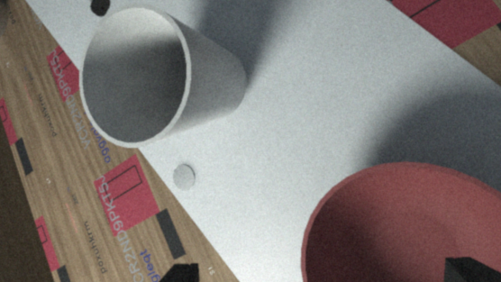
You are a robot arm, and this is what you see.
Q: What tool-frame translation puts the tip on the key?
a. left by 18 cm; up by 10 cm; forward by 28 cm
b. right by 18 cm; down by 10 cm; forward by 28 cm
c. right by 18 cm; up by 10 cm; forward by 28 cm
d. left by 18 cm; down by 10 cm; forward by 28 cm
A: a.
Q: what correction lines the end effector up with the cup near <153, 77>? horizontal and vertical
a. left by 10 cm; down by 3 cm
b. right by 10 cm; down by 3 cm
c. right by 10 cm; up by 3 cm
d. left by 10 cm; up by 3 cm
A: d.
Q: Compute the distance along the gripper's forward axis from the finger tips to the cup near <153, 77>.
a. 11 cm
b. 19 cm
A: b.
